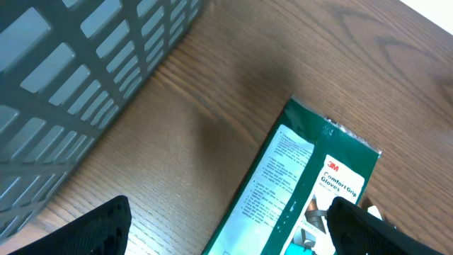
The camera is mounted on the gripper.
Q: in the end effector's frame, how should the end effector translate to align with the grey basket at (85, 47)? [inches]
Left 2.9 in, then up 2.3 in
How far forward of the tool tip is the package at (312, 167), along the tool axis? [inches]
Around 6.2 in
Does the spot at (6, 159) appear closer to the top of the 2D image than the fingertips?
Yes
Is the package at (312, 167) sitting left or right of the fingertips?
Right
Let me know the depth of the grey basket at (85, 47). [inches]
Around 4.7 in
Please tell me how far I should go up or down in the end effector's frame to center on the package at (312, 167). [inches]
Down 3.7 in
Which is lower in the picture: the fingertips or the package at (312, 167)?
The fingertips
